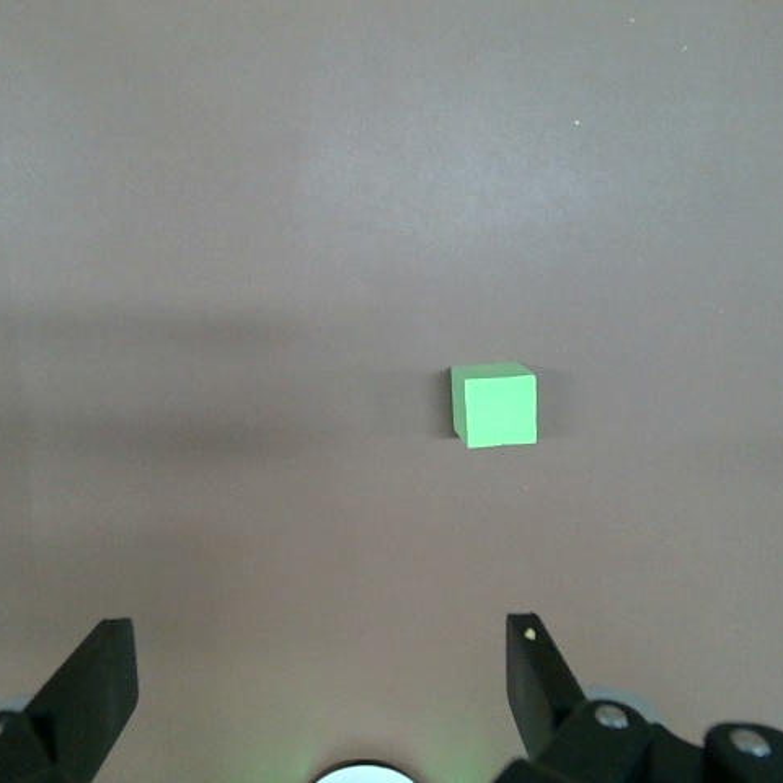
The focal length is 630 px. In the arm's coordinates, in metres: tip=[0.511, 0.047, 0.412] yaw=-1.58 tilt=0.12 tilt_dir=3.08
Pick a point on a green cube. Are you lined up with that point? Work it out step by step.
Green cube: at (493, 395)
Going straight down, the gripper lands at: (350, 352)
Offset right in the picture ≈ 0.118 m
Offset up in the picture ≈ -0.028 m
Picture right, in the arm's axes = (cos(yaw), sin(yaw)) = (cos(-1.58), sin(-1.58)) = (-0.009, -1.000)
Picture up, in the arm's axes = (-sin(yaw), cos(yaw)) = (1.000, -0.009)
Move = offset right × picture right + offset up × picture up = 0.118 × (-0.009, -1.000) + (-0.028) × (1.000, -0.009) = (-0.029, -0.118) m
Goal = tip + move = (0.511, 0.047) + (-0.029, -0.118) = (0.482, -0.071) m
Length of the move = √((-0.029)² + (-0.118)²) = 0.122 m
Lined up (within 0.02 m)? 0.122 ≥ 0.02, so no
